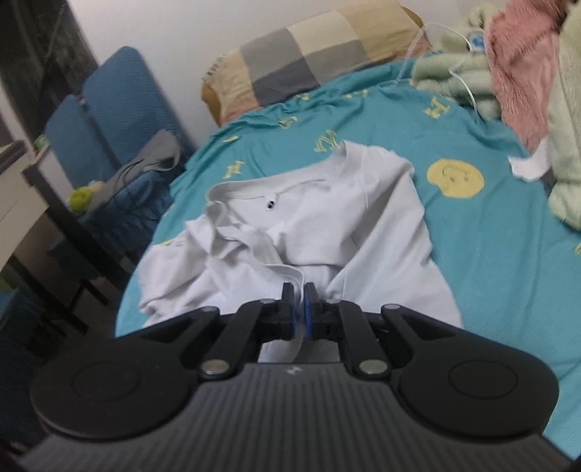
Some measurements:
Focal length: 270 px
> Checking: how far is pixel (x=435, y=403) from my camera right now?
4.1 centimetres
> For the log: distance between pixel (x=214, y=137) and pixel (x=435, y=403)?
77.1 centimetres
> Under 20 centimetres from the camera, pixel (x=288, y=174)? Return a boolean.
false
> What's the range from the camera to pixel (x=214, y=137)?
71.0 centimetres
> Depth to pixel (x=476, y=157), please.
27.8 centimetres
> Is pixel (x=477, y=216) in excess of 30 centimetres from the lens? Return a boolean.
false
